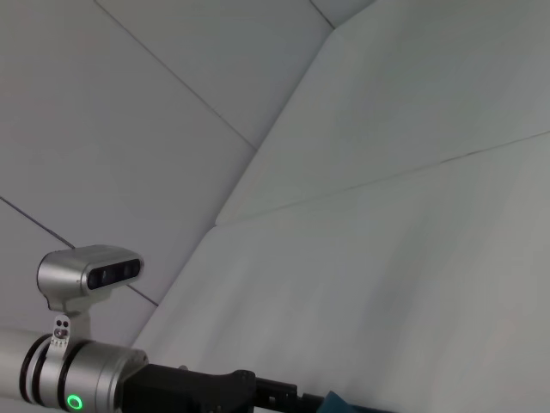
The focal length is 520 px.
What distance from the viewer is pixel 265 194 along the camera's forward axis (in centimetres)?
90.2

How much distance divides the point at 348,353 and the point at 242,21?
2.777 feet

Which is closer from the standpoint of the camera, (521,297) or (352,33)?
(521,297)

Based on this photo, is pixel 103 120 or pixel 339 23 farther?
pixel 339 23

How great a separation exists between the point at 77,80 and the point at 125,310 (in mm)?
412

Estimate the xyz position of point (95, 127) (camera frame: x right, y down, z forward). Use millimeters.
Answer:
(-324, -143, 926)

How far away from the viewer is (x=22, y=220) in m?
0.85

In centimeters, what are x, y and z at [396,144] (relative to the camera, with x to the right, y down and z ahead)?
(14.7, -8.1, 65.5)

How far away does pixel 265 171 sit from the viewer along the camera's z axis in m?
0.98

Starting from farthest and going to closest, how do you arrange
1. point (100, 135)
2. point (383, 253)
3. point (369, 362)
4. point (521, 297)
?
point (100, 135), point (383, 253), point (369, 362), point (521, 297)

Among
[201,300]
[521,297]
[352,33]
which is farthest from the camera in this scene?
[352,33]

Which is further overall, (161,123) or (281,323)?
(161,123)

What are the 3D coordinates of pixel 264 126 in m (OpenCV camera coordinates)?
(-0.033, -0.180, 1.131)

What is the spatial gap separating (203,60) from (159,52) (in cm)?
9.3

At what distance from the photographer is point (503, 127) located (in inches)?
20.16

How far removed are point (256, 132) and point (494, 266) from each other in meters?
0.77

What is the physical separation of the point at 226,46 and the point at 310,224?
556 mm

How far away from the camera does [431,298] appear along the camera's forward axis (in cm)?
43.5

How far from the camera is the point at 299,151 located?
90.7 cm

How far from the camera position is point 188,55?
103.9 centimetres

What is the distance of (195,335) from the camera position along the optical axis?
29.51 inches

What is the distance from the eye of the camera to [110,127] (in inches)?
37.05

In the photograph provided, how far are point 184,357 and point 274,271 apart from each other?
18.2 centimetres
